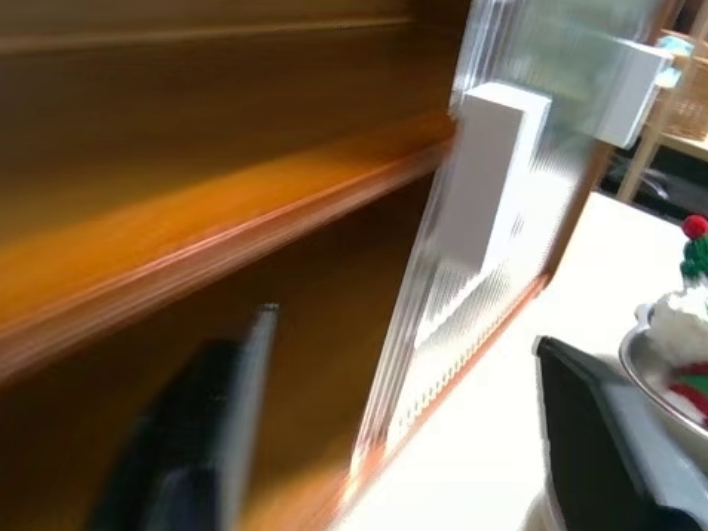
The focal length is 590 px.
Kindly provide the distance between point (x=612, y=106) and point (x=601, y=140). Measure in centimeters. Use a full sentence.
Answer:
Between point (x=612, y=106) and point (x=601, y=140), the distance is 2.6 cm.
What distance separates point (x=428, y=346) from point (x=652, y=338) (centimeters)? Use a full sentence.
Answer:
As the crow flies, point (x=428, y=346) to point (x=652, y=338) is 17.4 cm.
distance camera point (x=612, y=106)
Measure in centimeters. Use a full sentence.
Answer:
Looking through the camera, point (x=612, y=106) is about 33.8 cm away.
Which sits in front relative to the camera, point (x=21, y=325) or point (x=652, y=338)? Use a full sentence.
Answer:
Of point (x=21, y=325) and point (x=652, y=338), the camera is closer to point (x=21, y=325).
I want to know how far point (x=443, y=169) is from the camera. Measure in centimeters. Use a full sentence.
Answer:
The distance between the camera and point (x=443, y=169) comes out to 19.0 cm.
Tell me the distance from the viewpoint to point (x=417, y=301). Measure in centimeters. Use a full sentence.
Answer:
Seen from the camera, point (x=417, y=301) lies at a depth of 21.3 cm.
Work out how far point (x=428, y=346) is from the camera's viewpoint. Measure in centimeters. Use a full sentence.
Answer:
The z-distance from the camera to point (x=428, y=346) is 26.1 cm.
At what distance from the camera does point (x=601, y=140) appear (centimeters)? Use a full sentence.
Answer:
Looking through the camera, point (x=601, y=140) is about 35.9 cm away.
